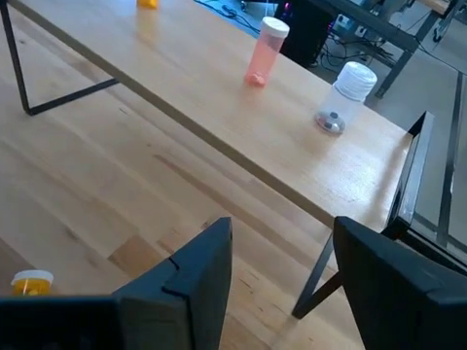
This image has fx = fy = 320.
- Straight-line distance, gripper fingertips to the pink bottle near (x=274, y=28)? I need it in inches. Answer in JSON.
- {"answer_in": 9}
